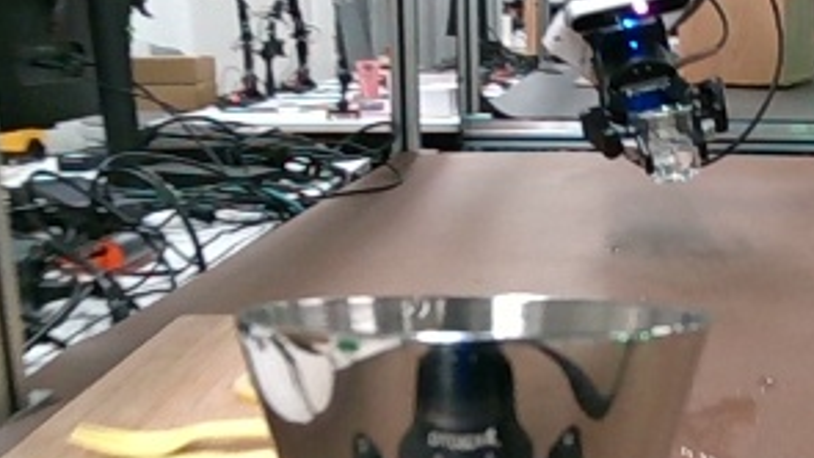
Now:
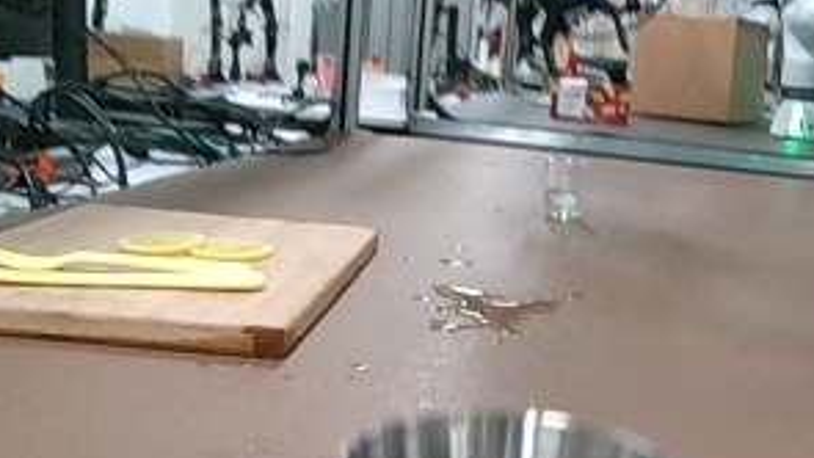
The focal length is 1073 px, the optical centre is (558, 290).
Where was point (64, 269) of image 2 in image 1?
[189, 450]
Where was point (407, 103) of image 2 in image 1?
[458, 105]
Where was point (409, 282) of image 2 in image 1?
hidden
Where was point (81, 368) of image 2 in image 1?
out of view
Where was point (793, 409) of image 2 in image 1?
out of view
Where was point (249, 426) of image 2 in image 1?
out of view
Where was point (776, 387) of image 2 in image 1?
out of view
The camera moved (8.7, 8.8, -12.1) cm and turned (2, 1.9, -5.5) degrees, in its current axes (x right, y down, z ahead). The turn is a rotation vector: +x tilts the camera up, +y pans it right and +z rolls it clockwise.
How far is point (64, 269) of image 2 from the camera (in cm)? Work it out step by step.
Same point in image 1: (189, 450)
Lens distortion: small
With the camera's turn undone = (189, 450) rotated by (-2, -1.9, 5.5) degrees = (131, 452)
Shift in y = 452 − 269 = 183 px
Pixels from centre = 452 − 290 = 162 px
Depth = (focal length × move down − pixels from centre × move ahead) / shift = (1073 × 8.8 − 162 × (-12.1)) / 183 = (9442.4 − (-1960.2)) / 183 = 11402.6 / 183 = 62.3 cm
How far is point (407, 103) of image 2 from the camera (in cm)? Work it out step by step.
Same point in image 1: (458, 105)
Lens distortion: small
With the camera's turn undone = (458, 105) rotated by (-2, -1.9, 5.5) degrees = (439, 132)
Shift in x = 439 − 407 = 32 px
Pixels from centre = 439 − 558 = -119 px
Depth = (focal length × move right − pixels from centre × move ahead) / shift = (1073 × 8.7 − (-119) × (-12.1)) / 32 = (9335.1 − 1439.9) / 32 = 7895.2 / 32 = 246.7 cm
